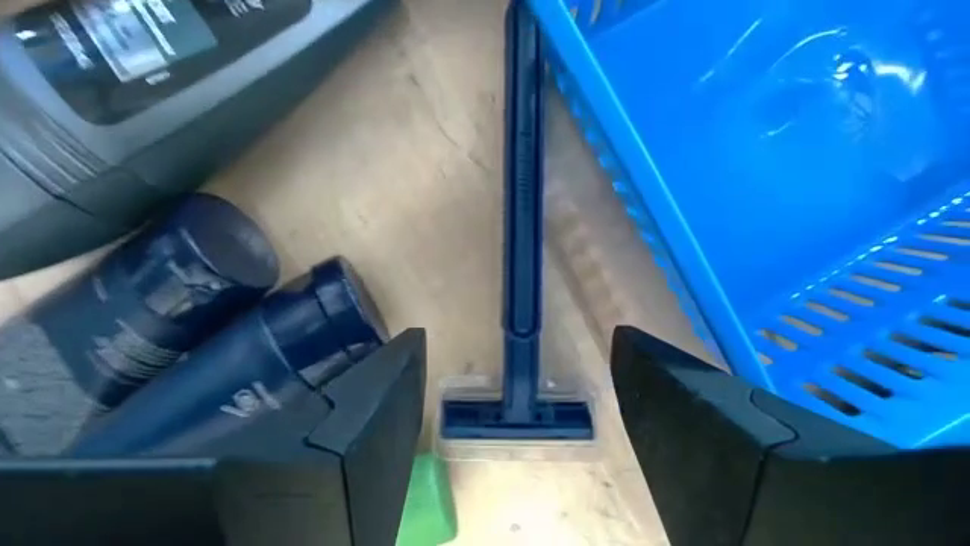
Q: Coming at the dark blue little bottle at 228,342 from the side opposite the slim dark blue razor at 520,288: is that the left or right in the camera image?
A: Left.
Q: Knock the slim dark blue razor at 520,288 into the dark blue little bottle at 228,342: which way does the dark blue little bottle at 228,342 go on camera, right or left?
A: Left.
